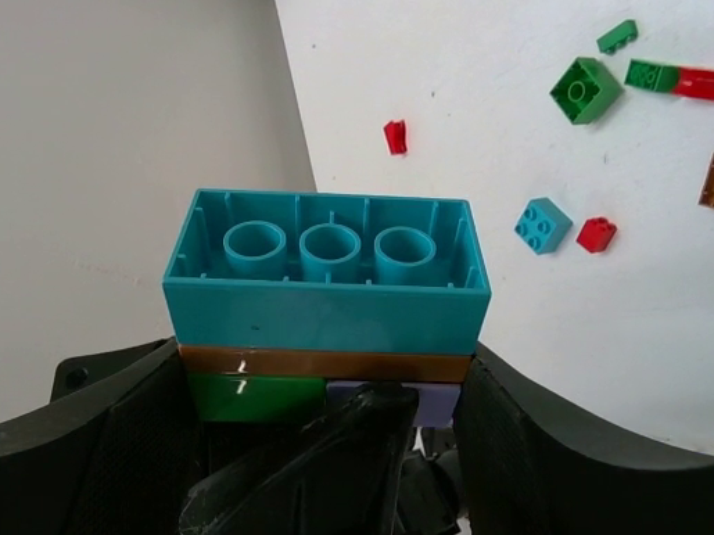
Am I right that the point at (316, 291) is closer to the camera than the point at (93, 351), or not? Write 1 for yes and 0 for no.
1
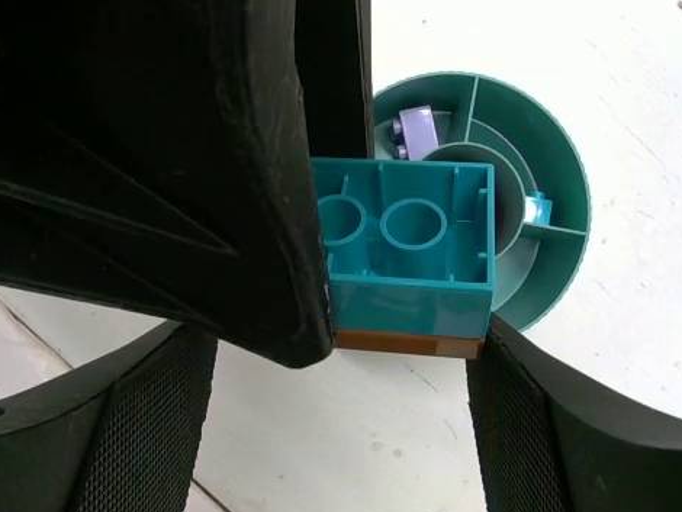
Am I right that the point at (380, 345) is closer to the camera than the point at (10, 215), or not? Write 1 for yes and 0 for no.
0
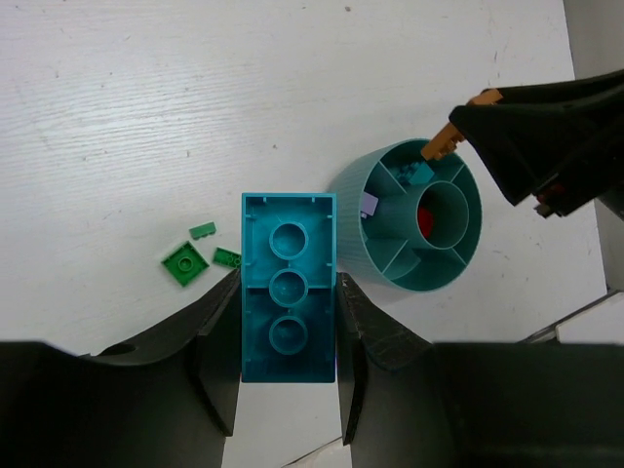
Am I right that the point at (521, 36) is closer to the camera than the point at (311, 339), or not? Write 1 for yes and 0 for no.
0
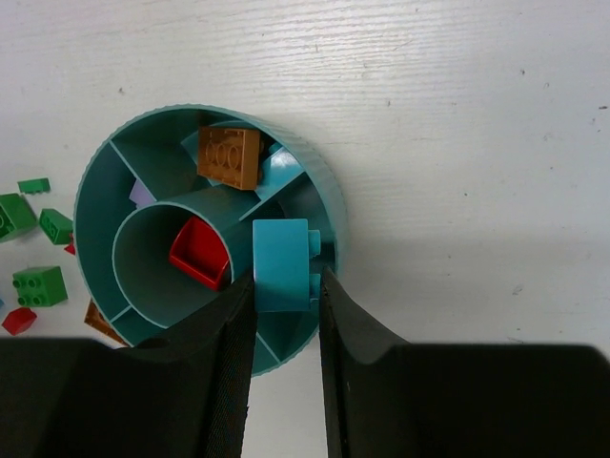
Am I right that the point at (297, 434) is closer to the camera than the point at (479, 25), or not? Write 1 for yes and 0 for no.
0
